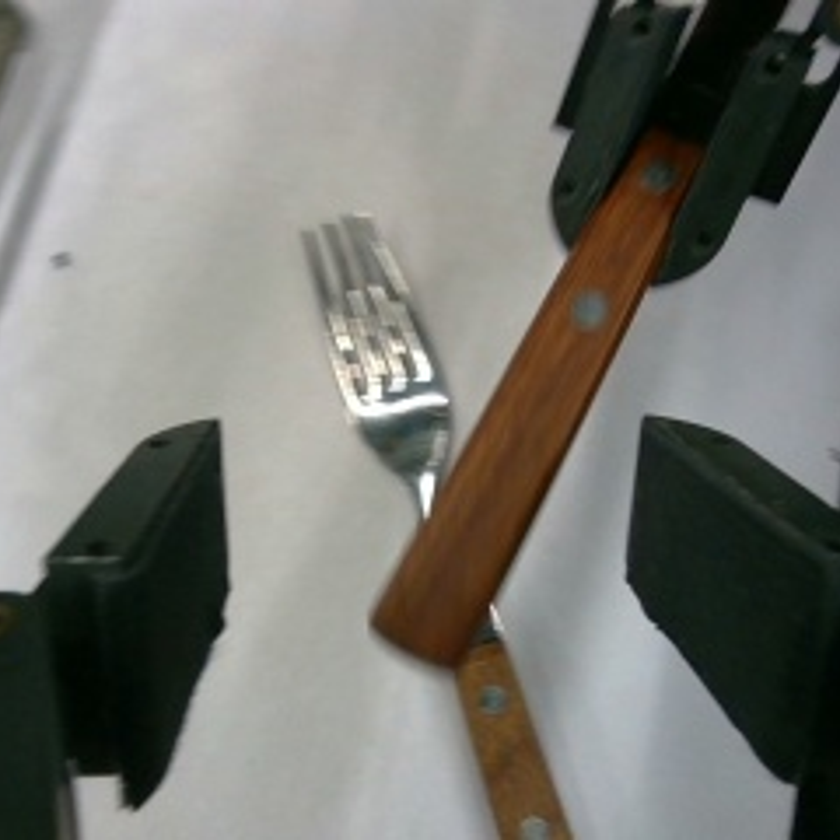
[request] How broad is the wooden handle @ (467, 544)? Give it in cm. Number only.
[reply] 1.3
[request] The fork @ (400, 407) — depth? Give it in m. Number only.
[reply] 0.187
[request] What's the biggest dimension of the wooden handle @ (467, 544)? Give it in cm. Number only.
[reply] 9.4
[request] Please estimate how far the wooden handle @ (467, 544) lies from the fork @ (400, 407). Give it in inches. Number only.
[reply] 3.0
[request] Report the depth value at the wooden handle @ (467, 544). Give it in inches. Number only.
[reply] 4.5
